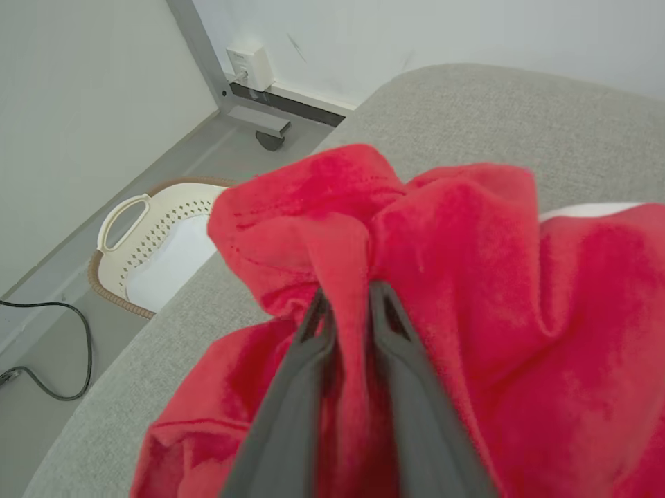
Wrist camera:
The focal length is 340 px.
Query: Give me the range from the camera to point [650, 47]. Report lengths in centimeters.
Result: I'd estimate 36.7 centimeters.
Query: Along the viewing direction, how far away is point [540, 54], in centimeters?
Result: I'd estimate 45.3 centimeters.
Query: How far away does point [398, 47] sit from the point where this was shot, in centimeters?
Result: Point [398, 47] sits about 58.2 centimeters away.
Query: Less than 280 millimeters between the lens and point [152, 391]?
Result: Yes.
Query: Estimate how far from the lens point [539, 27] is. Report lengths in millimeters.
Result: 428 millimeters.
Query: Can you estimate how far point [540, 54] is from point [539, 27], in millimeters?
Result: 37 millimeters
